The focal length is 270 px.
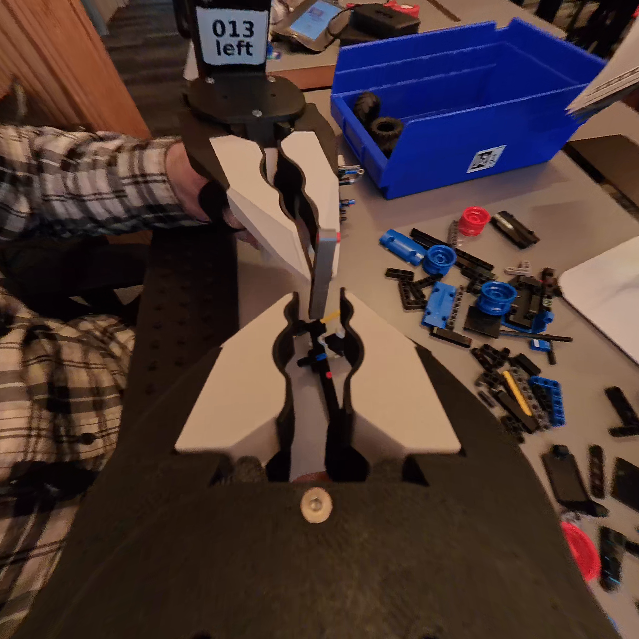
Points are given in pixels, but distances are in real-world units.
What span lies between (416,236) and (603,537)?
0.304 metres

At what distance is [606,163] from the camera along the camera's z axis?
0.391 m

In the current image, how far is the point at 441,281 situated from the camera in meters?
0.305

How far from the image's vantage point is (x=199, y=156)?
0.145 meters

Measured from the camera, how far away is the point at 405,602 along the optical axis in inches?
1.54

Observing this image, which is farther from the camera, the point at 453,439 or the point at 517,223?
the point at 517,223

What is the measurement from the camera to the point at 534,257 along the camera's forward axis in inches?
12.42

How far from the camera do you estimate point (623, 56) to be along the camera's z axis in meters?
0.227

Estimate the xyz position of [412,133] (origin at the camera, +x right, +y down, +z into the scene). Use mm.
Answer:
(99, -198, 286)

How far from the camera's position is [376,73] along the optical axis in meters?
0.403

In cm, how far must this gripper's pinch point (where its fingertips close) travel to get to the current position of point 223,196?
8.2

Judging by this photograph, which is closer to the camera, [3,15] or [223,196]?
[223,196]

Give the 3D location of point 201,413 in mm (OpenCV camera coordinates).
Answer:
(-31, 25, 70)

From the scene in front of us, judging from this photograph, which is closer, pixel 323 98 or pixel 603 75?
pixel 603 75

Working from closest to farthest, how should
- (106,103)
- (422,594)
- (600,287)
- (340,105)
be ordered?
(422,594)
(600,287)
(340,105)
(106,103)

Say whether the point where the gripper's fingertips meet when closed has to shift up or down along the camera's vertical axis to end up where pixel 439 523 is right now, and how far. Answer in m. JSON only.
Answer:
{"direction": "down", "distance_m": 0.051}

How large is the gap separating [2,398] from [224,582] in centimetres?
24.4

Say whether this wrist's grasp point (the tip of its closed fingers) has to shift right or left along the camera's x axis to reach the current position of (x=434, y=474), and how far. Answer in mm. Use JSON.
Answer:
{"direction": "right", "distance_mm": 24}

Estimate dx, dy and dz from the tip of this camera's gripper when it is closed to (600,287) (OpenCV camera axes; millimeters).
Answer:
(301, -19, 135)

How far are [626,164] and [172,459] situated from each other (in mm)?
634

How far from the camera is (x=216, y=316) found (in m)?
0.269

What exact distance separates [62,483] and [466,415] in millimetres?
277

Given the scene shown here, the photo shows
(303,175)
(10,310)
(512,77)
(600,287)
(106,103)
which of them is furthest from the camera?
(106,103)

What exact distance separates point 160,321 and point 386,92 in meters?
0.475

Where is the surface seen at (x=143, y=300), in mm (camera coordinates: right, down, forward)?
(-183, -20, 279)

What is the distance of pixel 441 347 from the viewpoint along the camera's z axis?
26.6 centimetres

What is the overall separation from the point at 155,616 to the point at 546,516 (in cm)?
6.8
